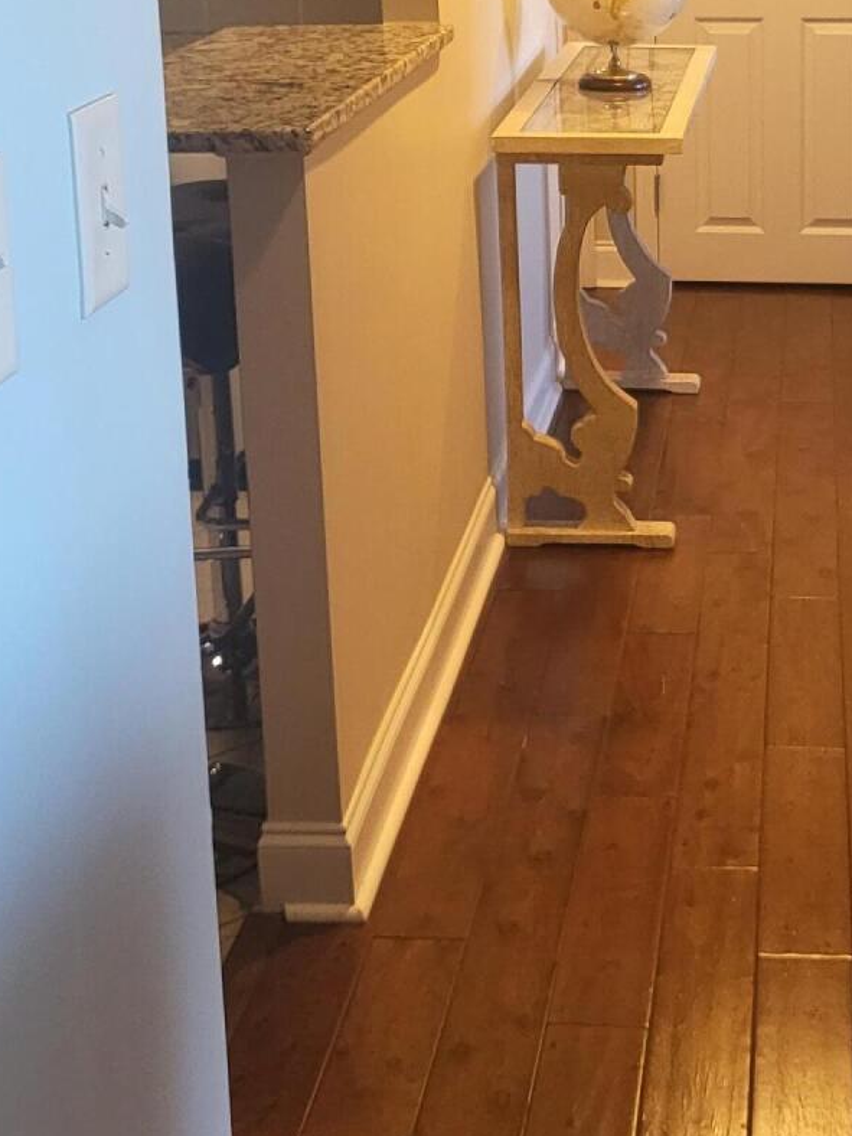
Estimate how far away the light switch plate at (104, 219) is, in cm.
122.8
